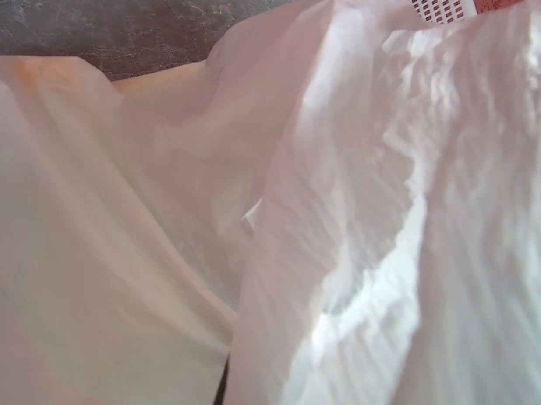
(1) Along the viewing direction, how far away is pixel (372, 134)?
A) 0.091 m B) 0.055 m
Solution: B)
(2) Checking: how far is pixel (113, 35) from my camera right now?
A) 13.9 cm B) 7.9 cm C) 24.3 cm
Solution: C)
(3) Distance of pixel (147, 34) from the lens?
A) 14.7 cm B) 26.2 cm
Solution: B)
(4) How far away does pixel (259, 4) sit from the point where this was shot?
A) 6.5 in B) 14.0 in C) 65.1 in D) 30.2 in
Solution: B)
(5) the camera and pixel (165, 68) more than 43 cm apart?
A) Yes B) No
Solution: B)
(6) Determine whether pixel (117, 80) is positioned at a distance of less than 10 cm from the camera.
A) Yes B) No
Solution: B)
